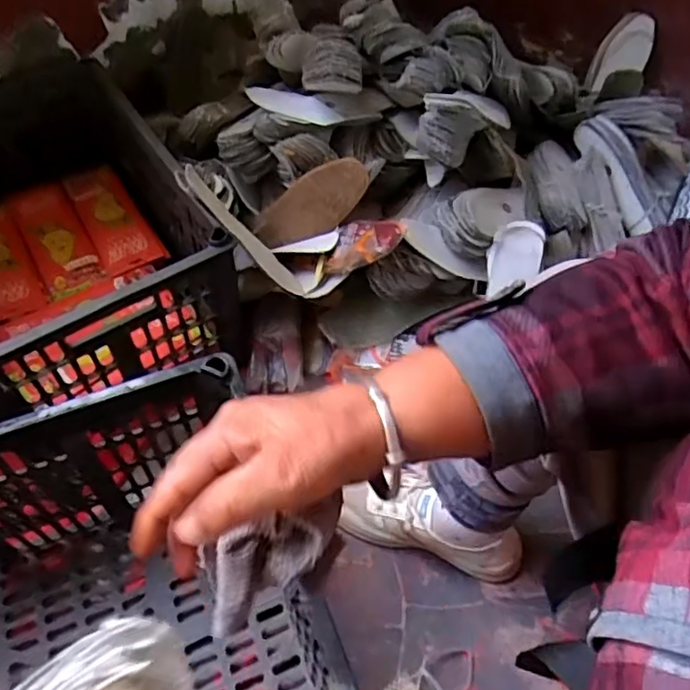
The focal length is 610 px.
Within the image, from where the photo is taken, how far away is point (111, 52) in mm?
1054

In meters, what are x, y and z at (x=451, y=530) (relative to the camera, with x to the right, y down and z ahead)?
(0.119, 0.206, 0.731)

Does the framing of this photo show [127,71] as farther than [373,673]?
Yes

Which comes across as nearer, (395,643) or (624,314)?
(624,314)

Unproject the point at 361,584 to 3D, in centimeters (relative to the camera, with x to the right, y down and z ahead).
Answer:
(1.8, 28.2, 77.4)

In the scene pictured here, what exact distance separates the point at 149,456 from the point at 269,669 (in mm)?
266

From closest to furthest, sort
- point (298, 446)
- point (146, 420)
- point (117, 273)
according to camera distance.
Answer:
point (298, 446)
point (146, 420)
point (117, 273)

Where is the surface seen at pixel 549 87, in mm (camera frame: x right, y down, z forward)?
(309, -389, 904)

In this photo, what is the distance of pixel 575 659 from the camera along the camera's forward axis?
32.2cm

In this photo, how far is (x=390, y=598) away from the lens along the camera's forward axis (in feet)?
2.531

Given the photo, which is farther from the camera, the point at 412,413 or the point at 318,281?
the point at 318,281

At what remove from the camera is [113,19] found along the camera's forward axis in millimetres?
1020

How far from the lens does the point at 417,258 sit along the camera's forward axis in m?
0.757

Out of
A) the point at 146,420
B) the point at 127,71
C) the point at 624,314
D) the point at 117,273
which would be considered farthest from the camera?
the point at 127,71

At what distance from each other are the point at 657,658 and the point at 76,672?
0.215 metres

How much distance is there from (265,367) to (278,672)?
35.5cm

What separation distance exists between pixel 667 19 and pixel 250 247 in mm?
906

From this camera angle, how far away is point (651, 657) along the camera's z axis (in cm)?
24.5

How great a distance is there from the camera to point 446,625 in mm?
762

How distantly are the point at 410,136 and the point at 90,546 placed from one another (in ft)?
2.391

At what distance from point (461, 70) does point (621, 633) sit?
783 mm

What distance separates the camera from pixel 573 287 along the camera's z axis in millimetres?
347

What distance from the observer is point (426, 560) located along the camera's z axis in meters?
0.795
